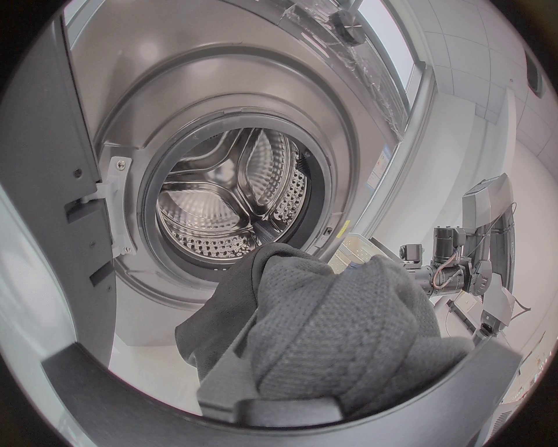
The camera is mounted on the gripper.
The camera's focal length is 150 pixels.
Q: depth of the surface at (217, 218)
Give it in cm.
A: 50.8 cm
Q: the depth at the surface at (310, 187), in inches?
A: 12.7 in
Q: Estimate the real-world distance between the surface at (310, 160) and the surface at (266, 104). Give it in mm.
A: 121 mm
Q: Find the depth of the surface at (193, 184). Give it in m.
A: 0.412 m
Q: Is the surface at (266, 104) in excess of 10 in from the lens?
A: no
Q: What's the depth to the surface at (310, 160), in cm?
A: 24.2 cm
